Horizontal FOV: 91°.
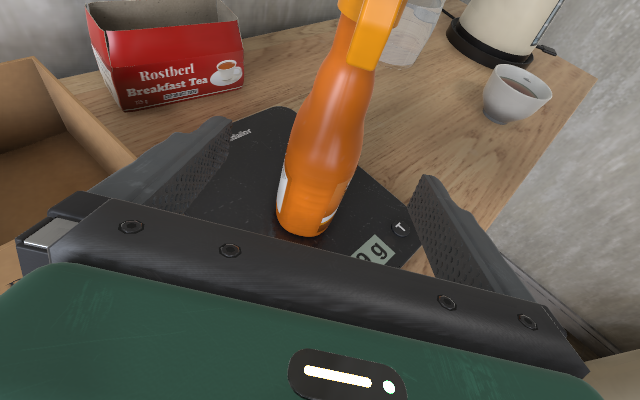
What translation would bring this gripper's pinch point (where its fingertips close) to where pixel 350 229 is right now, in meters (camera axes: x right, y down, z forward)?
(0.024, 0.046, 0.097)

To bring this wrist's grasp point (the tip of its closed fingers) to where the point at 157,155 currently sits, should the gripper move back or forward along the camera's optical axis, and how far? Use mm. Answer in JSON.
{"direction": "back", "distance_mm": 69}

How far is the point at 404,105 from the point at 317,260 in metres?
0.43

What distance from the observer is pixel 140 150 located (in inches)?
11.90

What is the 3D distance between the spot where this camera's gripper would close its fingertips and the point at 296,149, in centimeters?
2.9

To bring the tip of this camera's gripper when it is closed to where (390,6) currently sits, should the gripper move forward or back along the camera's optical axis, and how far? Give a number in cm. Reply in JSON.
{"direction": "back", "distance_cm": 6.4}

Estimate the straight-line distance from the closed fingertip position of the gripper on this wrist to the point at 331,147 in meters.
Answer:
0.02

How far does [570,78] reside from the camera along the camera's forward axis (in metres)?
0.68

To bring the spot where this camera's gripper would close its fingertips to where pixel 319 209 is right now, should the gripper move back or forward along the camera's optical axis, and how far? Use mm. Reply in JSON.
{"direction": "forward", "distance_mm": 46}

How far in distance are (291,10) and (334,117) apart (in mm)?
434

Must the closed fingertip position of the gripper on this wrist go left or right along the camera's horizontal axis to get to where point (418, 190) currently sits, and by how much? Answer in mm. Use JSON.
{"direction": "right", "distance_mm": 54}

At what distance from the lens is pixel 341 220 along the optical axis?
0.28m

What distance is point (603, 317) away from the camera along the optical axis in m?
1.15

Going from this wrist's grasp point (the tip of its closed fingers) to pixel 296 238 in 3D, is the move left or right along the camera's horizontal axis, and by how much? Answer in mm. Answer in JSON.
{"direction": "left", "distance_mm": 22}

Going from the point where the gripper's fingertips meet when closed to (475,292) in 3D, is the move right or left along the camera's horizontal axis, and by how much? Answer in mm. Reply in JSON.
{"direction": "right", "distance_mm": 36}

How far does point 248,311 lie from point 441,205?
0.397 feet

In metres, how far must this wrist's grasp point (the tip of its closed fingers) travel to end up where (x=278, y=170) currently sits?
0.13

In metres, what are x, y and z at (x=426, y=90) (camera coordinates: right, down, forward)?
(0.168, -0.173, 0.503)

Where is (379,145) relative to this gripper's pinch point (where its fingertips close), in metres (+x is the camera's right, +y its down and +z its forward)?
(0.070, -0.047, 0.207)

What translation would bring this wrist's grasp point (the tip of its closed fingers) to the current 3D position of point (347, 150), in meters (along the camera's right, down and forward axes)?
(0.014, -0.011, 0.013)
